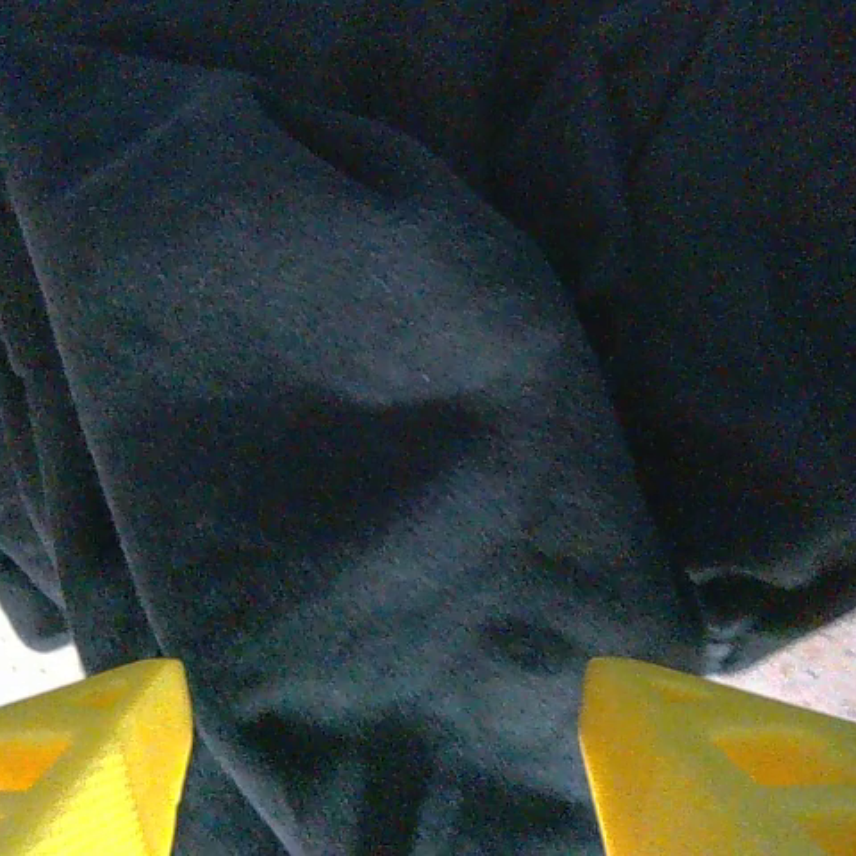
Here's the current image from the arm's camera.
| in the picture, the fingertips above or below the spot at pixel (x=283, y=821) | above |
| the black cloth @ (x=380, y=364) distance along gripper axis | 4 cm |
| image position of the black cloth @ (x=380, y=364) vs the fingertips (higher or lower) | higher |
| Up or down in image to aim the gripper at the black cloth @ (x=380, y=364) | up |
